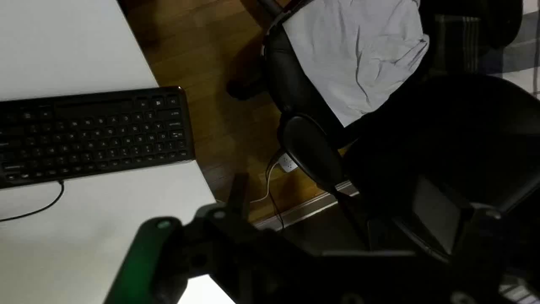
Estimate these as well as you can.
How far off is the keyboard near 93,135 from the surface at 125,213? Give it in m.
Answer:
About 0.171 m.
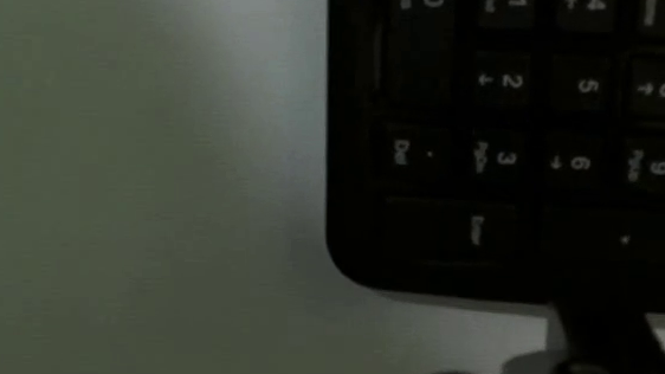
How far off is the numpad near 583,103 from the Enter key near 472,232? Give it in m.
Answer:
About 0.043 m.
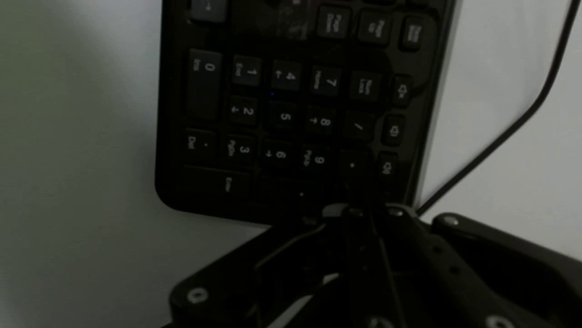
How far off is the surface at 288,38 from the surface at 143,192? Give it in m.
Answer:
About 0.116 m.
